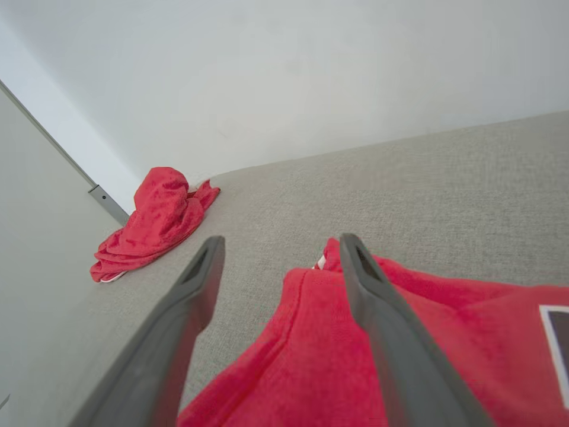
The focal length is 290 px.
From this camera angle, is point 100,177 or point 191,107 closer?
point 191,107

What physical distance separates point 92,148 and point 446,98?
112.5cm

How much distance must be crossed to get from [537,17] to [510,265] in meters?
0.38

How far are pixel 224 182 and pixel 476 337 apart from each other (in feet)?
1.52

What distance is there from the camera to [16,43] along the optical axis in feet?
2.98

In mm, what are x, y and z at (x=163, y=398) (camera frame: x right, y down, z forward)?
(-26, 40, 59)

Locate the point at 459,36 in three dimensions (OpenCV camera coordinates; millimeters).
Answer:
(242, -245, 402)

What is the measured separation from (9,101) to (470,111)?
122.5 cm

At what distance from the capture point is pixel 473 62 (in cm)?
41.0

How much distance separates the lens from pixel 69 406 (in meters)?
0.27

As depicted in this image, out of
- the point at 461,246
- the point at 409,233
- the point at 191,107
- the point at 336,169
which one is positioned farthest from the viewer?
the point at 191,107

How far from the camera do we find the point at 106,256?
1.406ft

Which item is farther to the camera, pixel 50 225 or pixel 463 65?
pixel 50 225

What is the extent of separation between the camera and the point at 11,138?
891 millimetres

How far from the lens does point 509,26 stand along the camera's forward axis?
1.208 feet

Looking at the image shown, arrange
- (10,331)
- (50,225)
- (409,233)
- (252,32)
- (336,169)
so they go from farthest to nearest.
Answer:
(50,225), (10,331), (252,32), (336,169), (409,233)

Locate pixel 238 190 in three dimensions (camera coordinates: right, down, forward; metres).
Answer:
(-0.071, -0.036, 0.459)

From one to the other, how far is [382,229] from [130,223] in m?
0.36

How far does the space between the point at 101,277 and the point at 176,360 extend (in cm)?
44.3

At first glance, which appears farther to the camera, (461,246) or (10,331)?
(10,331)

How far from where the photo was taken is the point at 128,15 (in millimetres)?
670

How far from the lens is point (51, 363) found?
0.35 meters

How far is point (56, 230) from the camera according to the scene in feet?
3.15
